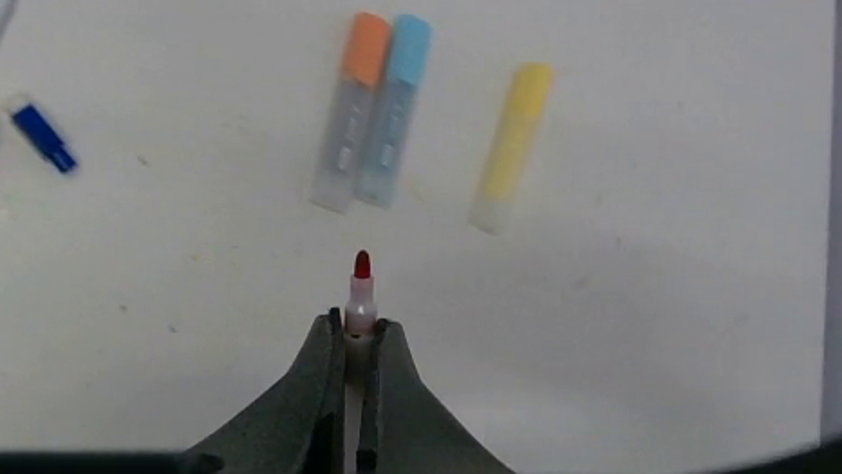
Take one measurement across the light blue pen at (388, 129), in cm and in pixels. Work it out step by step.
Actual size ≈ 11.7 cm
Edge pixels: (371, 201), (415, 17)
Size in the image = √((415 − 371)² + (201 − 17)²) = 189 px
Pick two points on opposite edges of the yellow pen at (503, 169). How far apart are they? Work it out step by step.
Actual size ≈ 11.9 cm
Edge pixels: (485, 231), (537, 63)
Size in the image = √((537 − 485)² + (231 − 63)²) = 176 px
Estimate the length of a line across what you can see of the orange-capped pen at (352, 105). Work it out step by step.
Actual size ≈ 11.7 cm
Edge pixels: (329, 207), (373, 15)
Size in the image = √((373 − 329)² + (207 − 15)²) = 197 px
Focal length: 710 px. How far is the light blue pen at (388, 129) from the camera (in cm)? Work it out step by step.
Distance = focal length × actual size ÷ size in the image = 710 × 11.7 ÷ 189 = 44.0 cm
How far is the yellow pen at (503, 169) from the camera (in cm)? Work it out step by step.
Distance = focal length × actual size ÷ size in the image = 710 × 11.9 ÷ 176 = 48.0 cm
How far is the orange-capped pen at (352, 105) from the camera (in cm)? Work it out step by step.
Distance = focal length × actual size ÷ size in the image = 710 × 11.7 ÷ 197 = 42.2 cm
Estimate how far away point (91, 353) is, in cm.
34.4
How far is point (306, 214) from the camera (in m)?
0.402
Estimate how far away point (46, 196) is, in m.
0.338
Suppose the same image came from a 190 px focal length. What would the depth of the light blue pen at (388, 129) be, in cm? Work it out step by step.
Distance = focal length × actual size ÷ size in the image = 190 × 11.7 ÷ 189 = 11.8 cm
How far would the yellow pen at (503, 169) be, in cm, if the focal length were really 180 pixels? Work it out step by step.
Distance = focal length × actual size ÷ size in the image = 180 × 11.9 ÷ 176 = 12.2 cm
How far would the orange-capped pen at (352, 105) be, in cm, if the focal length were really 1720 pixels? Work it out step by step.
Distance = focal length × actual size ÷ size in the image = 1720 × 11.7 ÷ 197 = 102.2 cm
